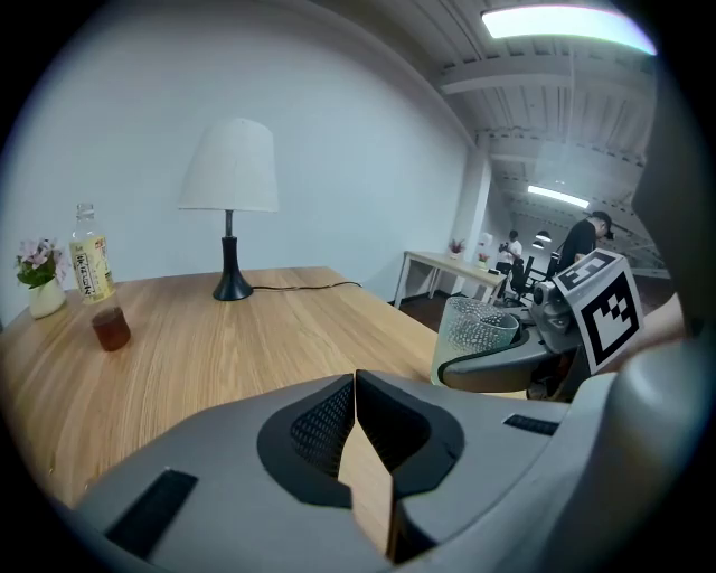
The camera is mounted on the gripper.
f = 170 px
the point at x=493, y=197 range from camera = 8.8 feet
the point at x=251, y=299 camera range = 1.1 feet
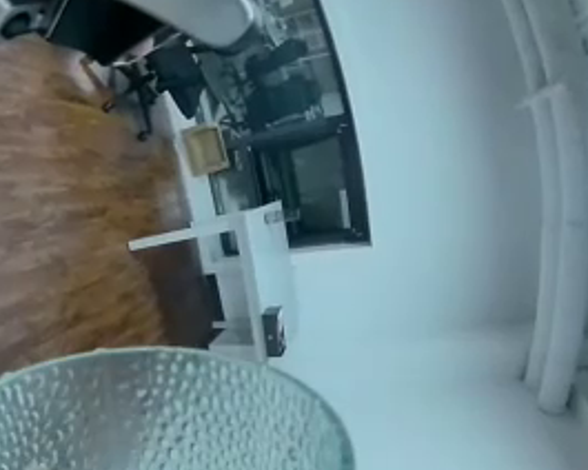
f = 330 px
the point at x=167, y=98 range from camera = 9.0 feet
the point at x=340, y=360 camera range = 8.2 feet
